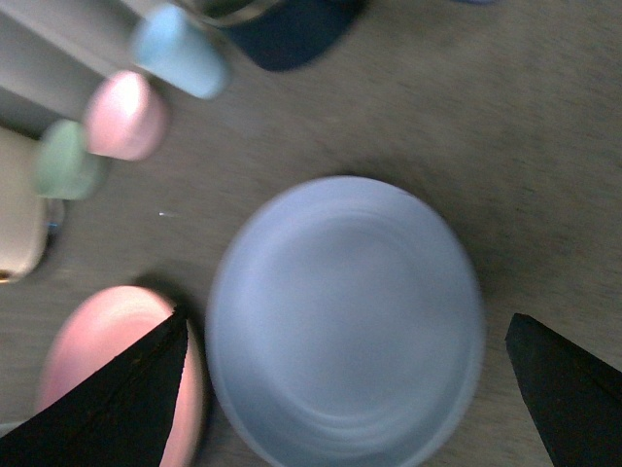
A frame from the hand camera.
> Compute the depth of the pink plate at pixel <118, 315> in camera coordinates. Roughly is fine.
0.42 m
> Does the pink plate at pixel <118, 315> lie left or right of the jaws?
left
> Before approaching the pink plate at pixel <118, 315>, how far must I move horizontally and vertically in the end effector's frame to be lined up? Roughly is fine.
0.22 m left, 0.22 m down
